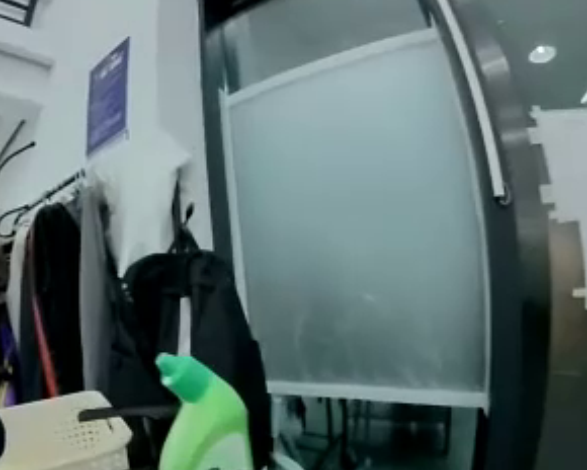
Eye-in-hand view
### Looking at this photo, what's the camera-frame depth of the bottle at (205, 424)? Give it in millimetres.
approximately 196 millimetres

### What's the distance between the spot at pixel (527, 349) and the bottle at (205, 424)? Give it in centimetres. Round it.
approximately 90 centimetres

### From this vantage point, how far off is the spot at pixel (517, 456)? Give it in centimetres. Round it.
approximately 66 centimetres

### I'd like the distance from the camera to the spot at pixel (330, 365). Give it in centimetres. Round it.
approximately 103 centimetres

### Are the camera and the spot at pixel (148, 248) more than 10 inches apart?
yep

